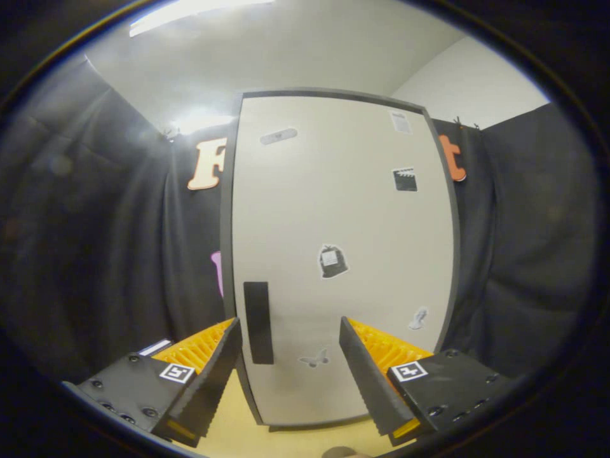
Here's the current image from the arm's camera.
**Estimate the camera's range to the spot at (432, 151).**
I'd estimate 285 millimetres.

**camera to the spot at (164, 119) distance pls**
The spot at (164, 119) sits about 940 millimetres away.

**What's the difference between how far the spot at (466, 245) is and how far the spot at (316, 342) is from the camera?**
Roughly 456 millimetres.

